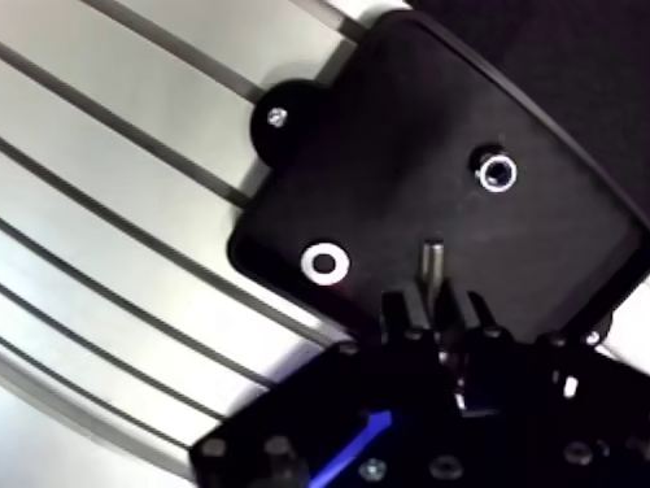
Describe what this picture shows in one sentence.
A dark robot gripper reaches over a black tray holding a white ring and small metal parts, with a slotted silvery surface underneath.
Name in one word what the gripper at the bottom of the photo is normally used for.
Grasping
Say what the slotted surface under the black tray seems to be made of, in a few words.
Silvery metal, possibly aluminium
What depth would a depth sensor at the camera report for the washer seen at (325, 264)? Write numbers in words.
two hundred fifty-eight millimetres
